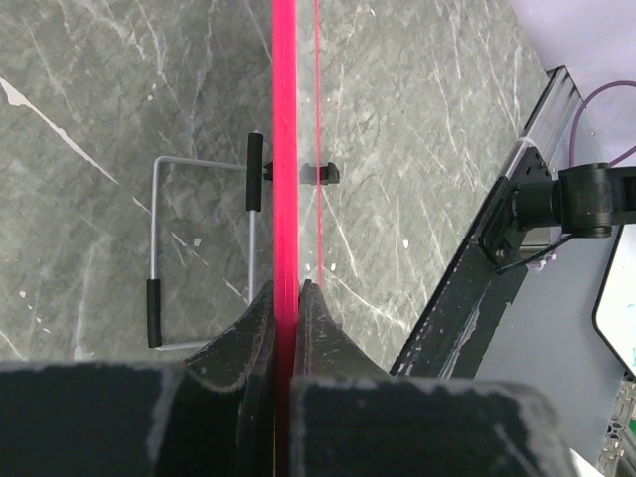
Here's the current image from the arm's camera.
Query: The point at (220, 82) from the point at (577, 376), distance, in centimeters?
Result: Around 70.8 cm.
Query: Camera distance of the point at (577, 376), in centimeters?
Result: The point at (577, 376) sits about 70.2 cm away.
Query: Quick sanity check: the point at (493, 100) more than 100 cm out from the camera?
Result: nope
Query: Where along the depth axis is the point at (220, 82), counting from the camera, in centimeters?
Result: About 37.5 cm from the camera.
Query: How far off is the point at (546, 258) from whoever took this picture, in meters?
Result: Roughly 0.649 m.
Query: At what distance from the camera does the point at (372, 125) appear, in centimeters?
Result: I'd estimate 47.4 cm.
